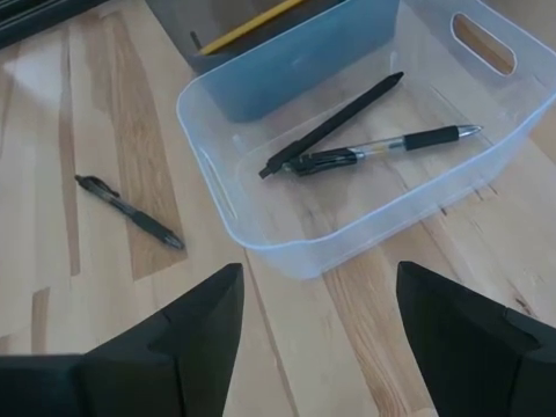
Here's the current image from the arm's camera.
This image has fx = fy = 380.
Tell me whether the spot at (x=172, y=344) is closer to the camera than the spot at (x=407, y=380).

yes

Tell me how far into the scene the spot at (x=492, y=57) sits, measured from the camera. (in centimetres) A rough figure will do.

about 30 centimeters

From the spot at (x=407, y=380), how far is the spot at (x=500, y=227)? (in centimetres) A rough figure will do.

about 11 centimeters

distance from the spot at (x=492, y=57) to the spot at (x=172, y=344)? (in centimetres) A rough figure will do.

about 34 centimeters

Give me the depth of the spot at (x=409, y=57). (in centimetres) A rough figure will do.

about 32 centimeters

